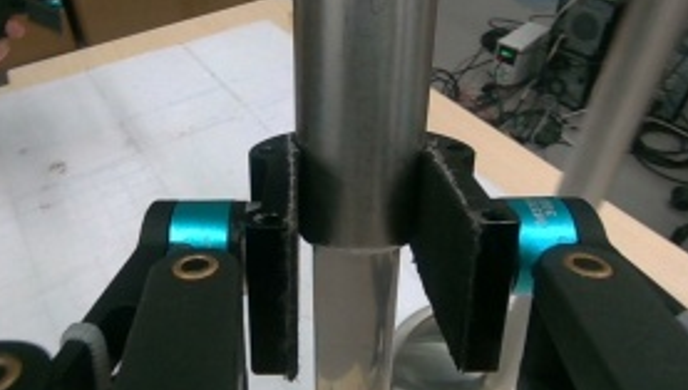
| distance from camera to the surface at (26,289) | 409 millimetres |
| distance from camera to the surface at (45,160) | 521 millimetres |
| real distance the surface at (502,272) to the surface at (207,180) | 457 millimetres |
